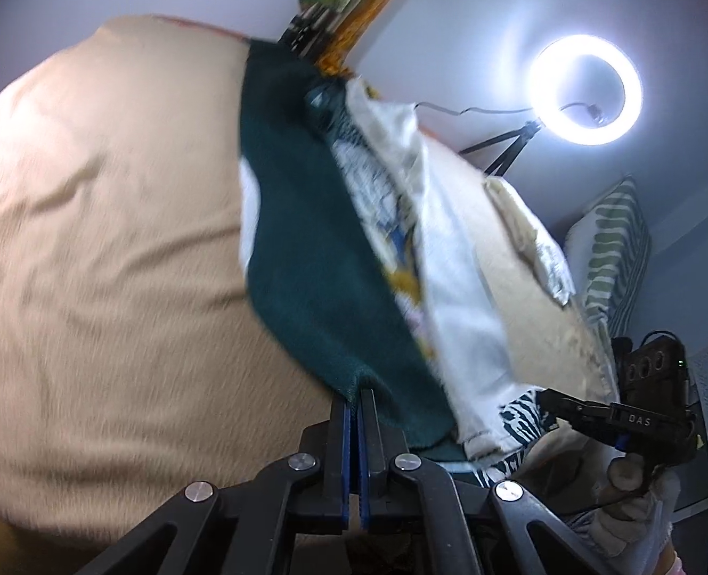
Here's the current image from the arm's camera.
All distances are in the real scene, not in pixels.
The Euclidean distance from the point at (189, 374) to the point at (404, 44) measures 25 inches.
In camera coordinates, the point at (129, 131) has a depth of 7 inches.
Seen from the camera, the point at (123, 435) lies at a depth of 4 inches.
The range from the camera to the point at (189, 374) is 5 inches.
